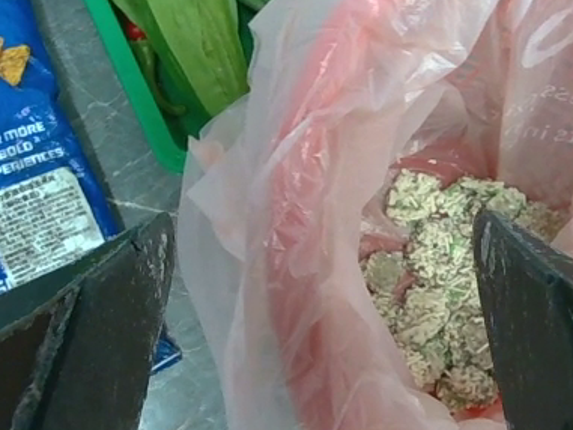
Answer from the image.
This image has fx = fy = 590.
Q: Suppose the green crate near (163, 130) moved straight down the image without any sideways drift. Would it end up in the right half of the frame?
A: no
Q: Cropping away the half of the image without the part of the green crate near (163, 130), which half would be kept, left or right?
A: left
